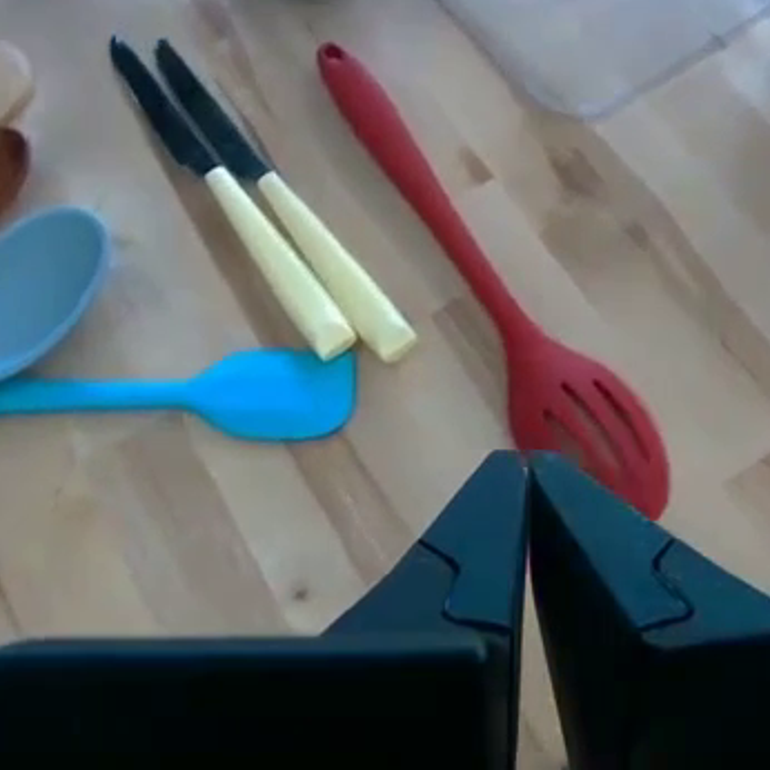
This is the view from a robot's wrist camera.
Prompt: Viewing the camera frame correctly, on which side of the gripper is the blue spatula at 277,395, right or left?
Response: left

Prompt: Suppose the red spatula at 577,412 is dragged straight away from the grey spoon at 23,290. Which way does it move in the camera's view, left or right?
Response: right

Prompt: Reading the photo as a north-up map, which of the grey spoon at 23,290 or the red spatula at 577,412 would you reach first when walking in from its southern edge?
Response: the red spatula

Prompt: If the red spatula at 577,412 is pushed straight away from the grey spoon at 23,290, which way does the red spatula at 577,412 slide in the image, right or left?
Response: right

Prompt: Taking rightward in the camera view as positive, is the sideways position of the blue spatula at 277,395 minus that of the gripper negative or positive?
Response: negative

